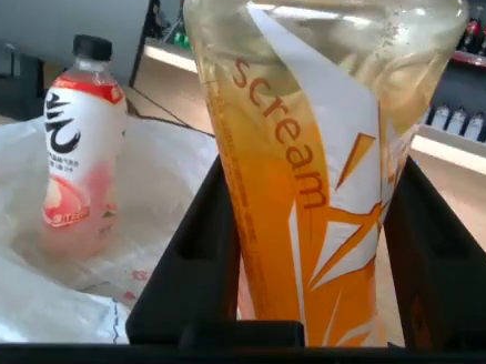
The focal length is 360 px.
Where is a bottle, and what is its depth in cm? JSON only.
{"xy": [84, 101], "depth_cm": 30.6}
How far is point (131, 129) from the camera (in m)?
0.408
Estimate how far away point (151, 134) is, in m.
0.423
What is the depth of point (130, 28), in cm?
64.6
